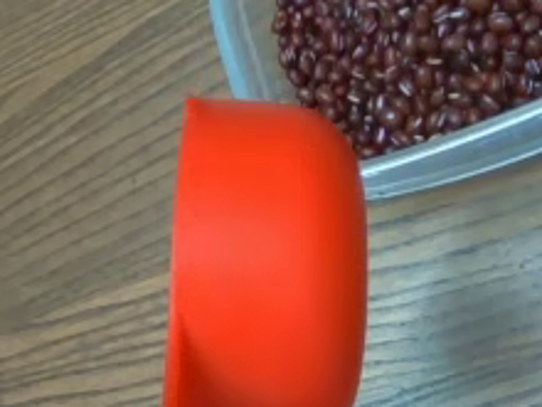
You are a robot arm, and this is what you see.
Work out how far the surface at x=43, y=250 is from the surface at x=365, y=35. [centimetres]
18.5
How far from the camera would you say the surface at x=262, y=282 is? [centimetres]
8.9
Please determine how far apart the surface at x=97, y=127 and the surface at x=151, y=383 are. [centimetres]
12.3
Let me know the depth of the surface at x=402, y=30. [centimetres]
27.8
Would you say the surface at x=97, y=127 is behind the surface at x=365, y=35, depth-wise, from the camera's view?
yes
Camera-to-surface at x=358, y=38 range? [centimetres]
28.6
Compute the depth of the surface at x=151, y=383 in camera coordinates. [centimetres]
33.7
please estimate depth for the surface at x=43, y=250
[centimetres]
37.2
